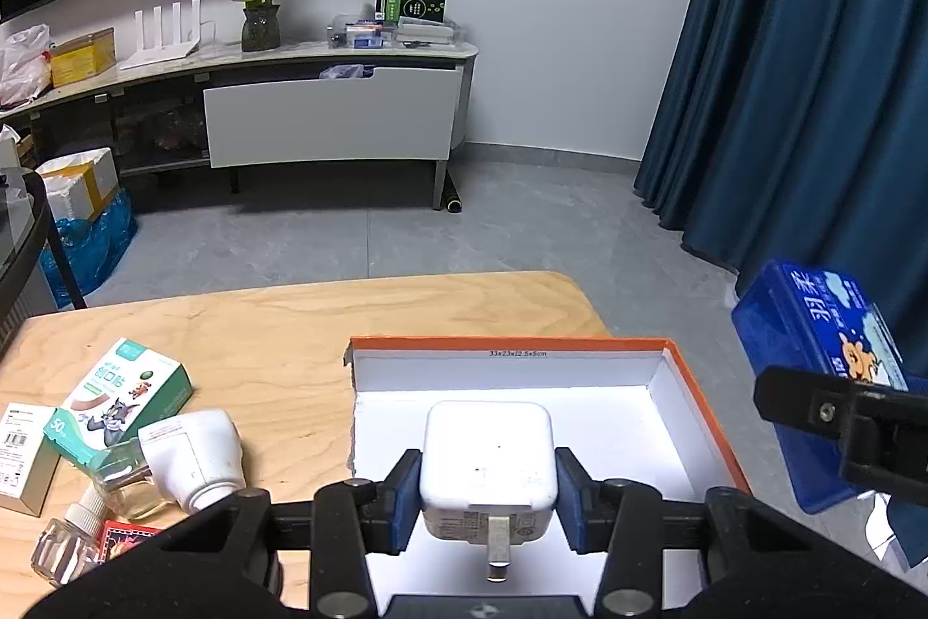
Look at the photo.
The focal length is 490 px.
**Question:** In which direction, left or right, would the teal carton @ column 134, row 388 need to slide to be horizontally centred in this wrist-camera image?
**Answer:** Right

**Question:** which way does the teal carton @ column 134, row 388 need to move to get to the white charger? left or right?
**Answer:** Right

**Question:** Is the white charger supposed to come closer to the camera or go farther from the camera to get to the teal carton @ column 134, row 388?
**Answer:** Farther

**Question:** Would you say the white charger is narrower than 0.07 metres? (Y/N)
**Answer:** Y

